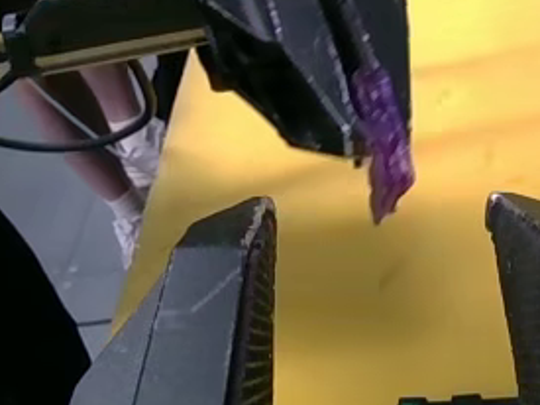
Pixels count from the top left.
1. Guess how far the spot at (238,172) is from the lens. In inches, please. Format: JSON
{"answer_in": 14.7}
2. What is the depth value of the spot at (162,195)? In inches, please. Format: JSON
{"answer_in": 15.0}
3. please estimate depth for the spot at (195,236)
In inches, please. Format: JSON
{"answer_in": 3.3}
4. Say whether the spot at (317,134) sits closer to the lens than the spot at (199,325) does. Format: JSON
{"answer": false}
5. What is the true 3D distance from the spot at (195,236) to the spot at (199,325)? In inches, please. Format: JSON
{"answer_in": 0.6}
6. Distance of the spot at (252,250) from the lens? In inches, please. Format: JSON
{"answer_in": 3.1}
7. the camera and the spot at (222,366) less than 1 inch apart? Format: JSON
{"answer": false}
